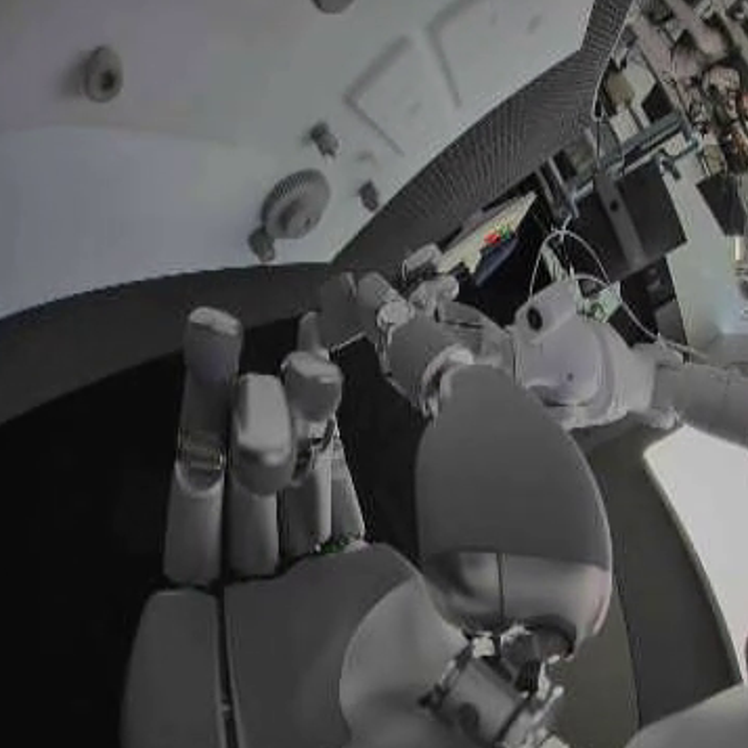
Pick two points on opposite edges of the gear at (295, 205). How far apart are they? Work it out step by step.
Actual size: about 5.7 cm
Opposite edges: (269, 232), (323, 177)
Apparent size = sqrt((323 - 269)^2 + (232 - 177)^2) = 77 px
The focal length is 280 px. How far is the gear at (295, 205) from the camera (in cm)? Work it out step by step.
Distance = focal length * actual size / apparent size = 280 * 5.7 / 77 = 20.7 cm
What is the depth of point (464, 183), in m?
0.407
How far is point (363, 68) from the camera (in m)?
0.130
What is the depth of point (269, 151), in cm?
15.2
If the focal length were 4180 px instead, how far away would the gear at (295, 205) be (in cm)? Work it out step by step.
Distance = focal length * actual size / apparent size = 4180 * 5.7 / 77 = 309.4 cm
